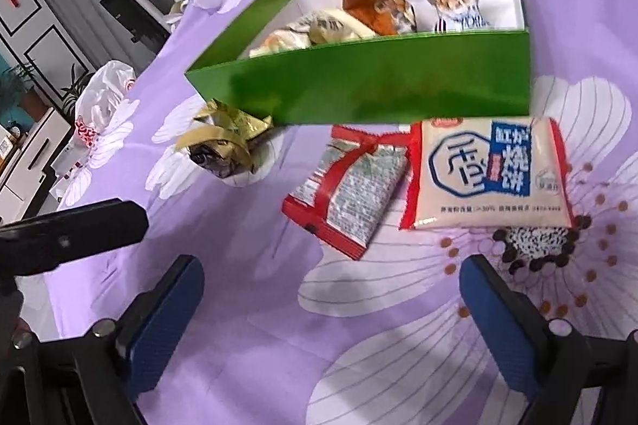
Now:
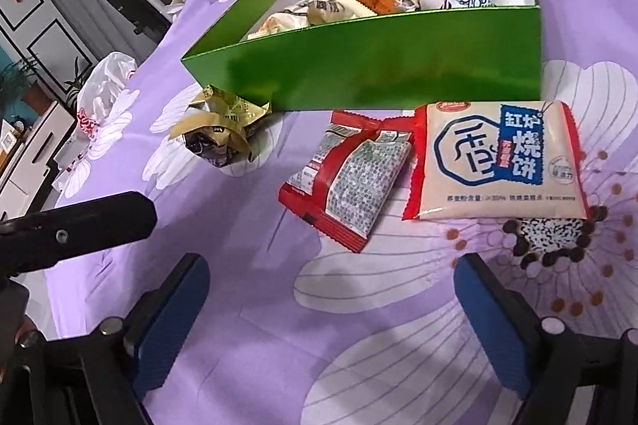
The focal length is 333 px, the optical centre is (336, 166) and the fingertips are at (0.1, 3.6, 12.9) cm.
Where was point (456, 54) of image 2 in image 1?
[450, 73]
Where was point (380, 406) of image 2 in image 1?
[382, 400]
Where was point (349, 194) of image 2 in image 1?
[349, 206]
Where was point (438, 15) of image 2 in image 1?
[434, 37]
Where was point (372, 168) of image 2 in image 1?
[371, 181]
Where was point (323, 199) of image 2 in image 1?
[325, 210]
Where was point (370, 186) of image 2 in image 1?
[369, 198]
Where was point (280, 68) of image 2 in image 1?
[281, 84]
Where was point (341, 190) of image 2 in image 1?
[342, 202]
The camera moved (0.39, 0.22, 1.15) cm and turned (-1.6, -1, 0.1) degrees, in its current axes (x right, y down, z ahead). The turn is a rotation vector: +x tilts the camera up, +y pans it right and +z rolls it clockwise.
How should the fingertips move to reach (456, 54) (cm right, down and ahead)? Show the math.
Same point in image 1: (450, 73)
Lens distortion: too large to triangulate
Depth by eye ≈ 16.1 cm
Right of the camera ≈ 6.4 cm
Down from the camera ≈ -5.9 cm
From the fingertips = (right, down, depth) - fingertips = (6.4, -5.9, 16.1) - (0.1, 3.6, 12.9) = (6.3, -9.5, 3.2) cm
Is that point where the fingertips would close? no
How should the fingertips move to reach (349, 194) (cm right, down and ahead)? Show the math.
Same point in image 1: (349, 206)
Lens distortion: small
With the camera's turn undone = (349, 206) rotated by (1.6, 1, -0.1) degrees = (355, 197)
Parallax in x = 355 - 349 = 6 px, too small to triangulate
Depth by eye ≈ 17.1 cm
Right of the camera = (x - centre x) * depth / focal length = (349 - 336) * 17.1 / 333 = 0.7 cm
Down from the camera = (y - centre y) * depth / focal length = (194 - 166) * 17.1 / 333 = 1.4 cm
From the fingertips = (right, down, depth) - fingertips = (0.7, 1.4, 17.1) - (0.1, 3.6, 12.9) = (0.6, -2.2, 4.2) cm
Is that point where the fingertips would close? no
